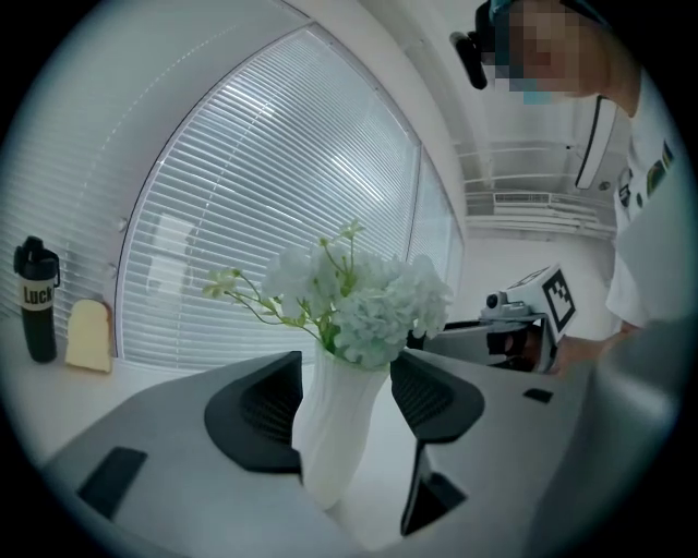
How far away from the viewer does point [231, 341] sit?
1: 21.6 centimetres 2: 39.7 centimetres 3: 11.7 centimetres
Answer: 2
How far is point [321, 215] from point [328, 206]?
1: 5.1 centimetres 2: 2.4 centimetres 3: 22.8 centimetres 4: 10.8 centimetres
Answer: 1
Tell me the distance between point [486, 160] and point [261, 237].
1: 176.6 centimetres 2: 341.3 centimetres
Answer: 2
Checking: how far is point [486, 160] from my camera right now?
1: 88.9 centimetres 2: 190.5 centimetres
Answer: 2
